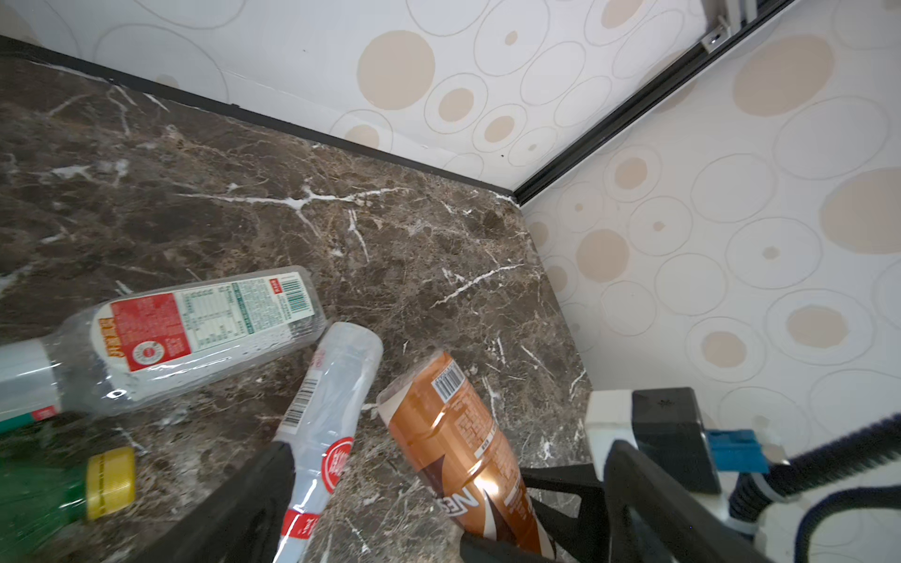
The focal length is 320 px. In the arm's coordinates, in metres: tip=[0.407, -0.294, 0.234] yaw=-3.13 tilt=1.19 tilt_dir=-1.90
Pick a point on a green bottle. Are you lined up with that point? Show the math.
Green bottle: at (98, 479)
Going straight down, the gripper lands at: (257, 491)
Offset right in the image ~ -0.086 m
Offset up in the image ~ 0.001 m
Image right, in the arm's axes = (cos(yaw), sin(yaw)) = (cos(-3.13), sin(-3.13)) = (-1.000, -0.012)
Image up, in the arm's axes = (-sin(yaw), cos(yaw)) = (0.012, -1.000)
Move = offset right * image right + offset up * image up = -0.086 * (-1.000, -0.012) + 0.001 * (0.012, -1.000) = (0.086, 0.000) m
Target = tip + move = (0.407, -0.294) + (0.086, 0.000) = (0.493, -0.294) m
Length of the move = sqrt(0.086**2 + 0.000**2) = 0.086 m
Lined up (within 0.02 m)? 0.086 >= 0.02, so no
